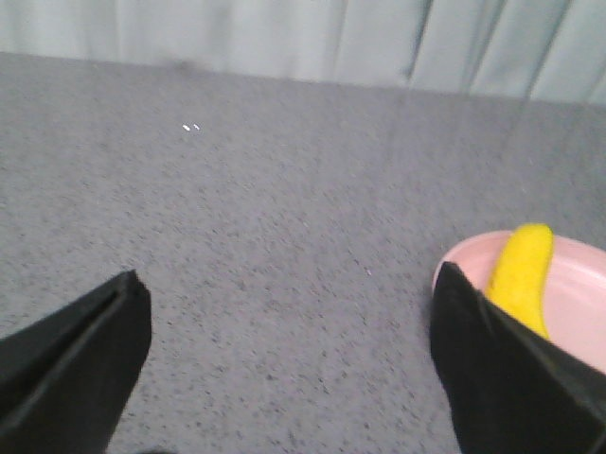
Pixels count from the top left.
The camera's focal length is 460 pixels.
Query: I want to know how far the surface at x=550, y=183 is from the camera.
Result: 52.5 cm
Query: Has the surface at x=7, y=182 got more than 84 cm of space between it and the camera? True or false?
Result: False
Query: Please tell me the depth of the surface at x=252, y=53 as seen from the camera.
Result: 67.7 cm
